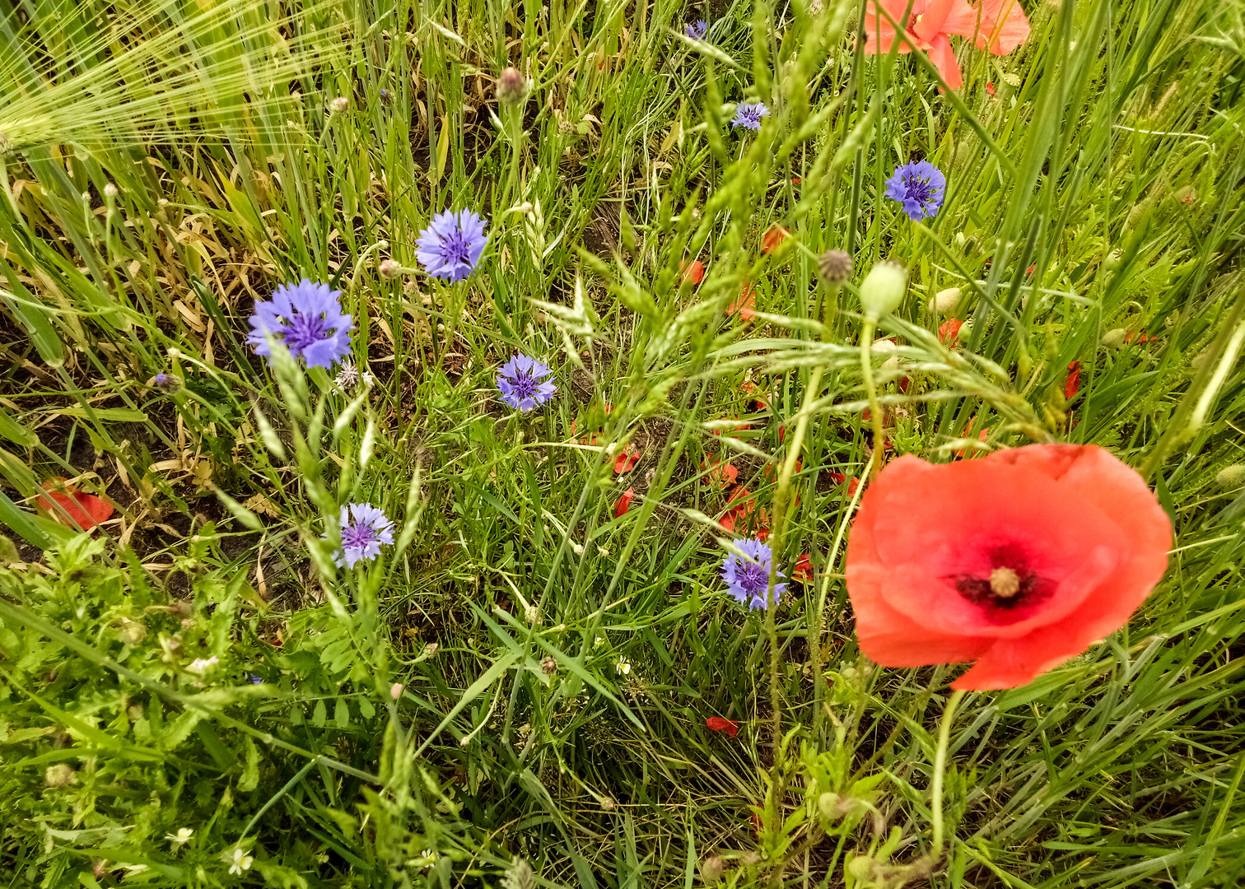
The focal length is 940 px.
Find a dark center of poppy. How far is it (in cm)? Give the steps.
Location: (1004, 585)
Edge pixels: (951, 584), (1052, 585)
Apparent span = sqrt((1052 - 951)^2 + (585 - 584)^2) = 101 px
Physical span: about 2.5 cm
Depth = focal length * physical span / apparent span = 940 * 2.5 / 101 = 23.3 cm
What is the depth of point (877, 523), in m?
0.210
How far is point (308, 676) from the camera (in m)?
0.315
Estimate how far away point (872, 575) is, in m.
0.210
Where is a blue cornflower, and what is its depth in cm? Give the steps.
Location: (303, 324)
Edge pixels: (255, 313), (349, 334)
Apparent span = sqrt((349 - 255)^2 + (334 - 313)^2) = 96 px
Physical span: about 3.2 cm
Depth = focal length * physical span / apparent span = 940 * 3.2 / 96 = 31.3 cm
